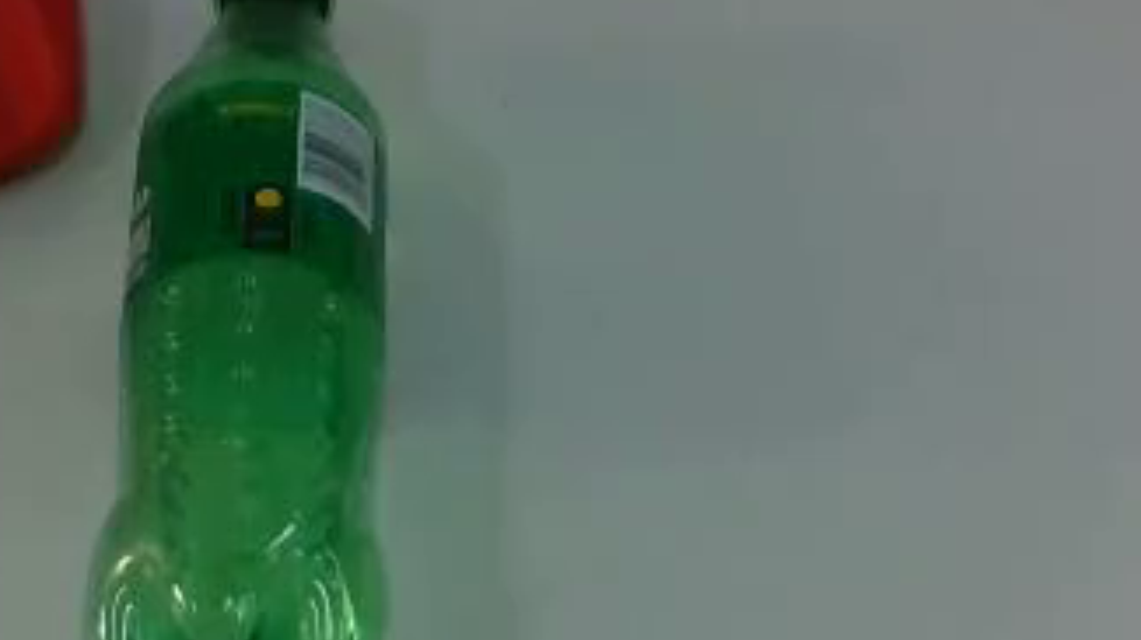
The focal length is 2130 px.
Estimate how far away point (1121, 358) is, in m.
0.526
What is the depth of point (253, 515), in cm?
43.3
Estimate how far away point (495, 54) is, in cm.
60.3
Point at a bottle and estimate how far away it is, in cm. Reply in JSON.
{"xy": [236, 564], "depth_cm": 42.6}
